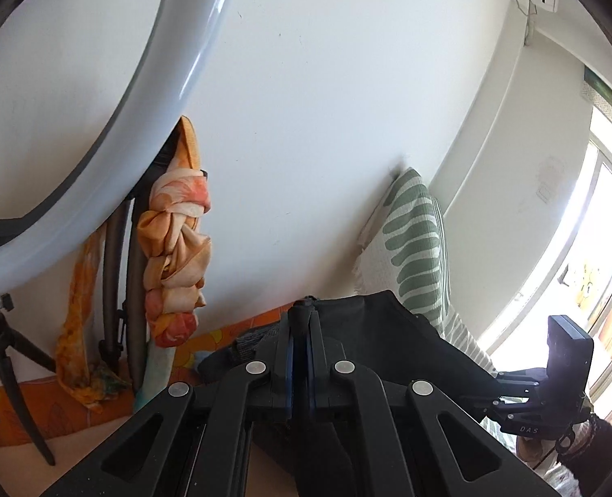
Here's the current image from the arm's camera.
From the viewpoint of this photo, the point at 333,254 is 0.58 metres away.
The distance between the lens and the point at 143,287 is 0.13 metres.
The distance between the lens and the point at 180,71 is 0.07 metres.
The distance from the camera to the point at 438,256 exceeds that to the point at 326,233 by 0.10 metres.
